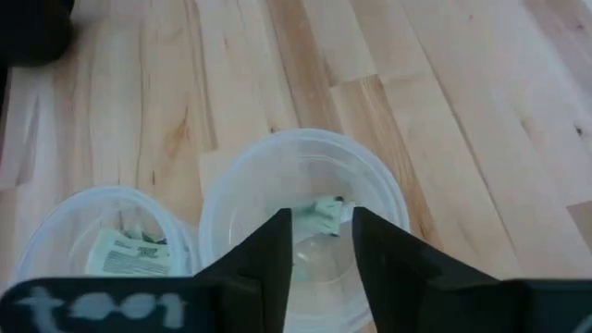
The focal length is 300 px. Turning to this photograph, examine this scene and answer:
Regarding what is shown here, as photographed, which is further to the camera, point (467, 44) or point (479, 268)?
point (467, 44)

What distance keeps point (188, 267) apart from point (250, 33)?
0.23 metres

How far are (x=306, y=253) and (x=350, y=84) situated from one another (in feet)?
0.48

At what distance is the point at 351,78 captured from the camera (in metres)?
0.26

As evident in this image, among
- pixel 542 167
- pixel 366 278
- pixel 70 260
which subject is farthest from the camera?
pixel 542 167

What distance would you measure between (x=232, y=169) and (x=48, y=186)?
24.3 cm

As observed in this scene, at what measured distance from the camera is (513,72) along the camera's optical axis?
23.5 centimetres

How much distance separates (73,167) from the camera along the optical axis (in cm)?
28.7

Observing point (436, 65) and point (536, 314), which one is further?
point (436, 65)

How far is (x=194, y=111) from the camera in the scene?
28.1cm

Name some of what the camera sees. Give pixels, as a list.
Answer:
- green-and-white packet (323, 213)

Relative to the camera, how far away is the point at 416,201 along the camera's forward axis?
220 millimetres

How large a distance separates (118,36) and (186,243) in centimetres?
28.7

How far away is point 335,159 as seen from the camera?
0.533 ft

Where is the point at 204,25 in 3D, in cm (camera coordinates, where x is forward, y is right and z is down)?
(31.2, -9.8, -15.1)

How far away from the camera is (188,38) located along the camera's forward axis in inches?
12.24

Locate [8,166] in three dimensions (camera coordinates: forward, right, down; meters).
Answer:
(0.302, -0.295, -0.003)

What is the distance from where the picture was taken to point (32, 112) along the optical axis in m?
0.32
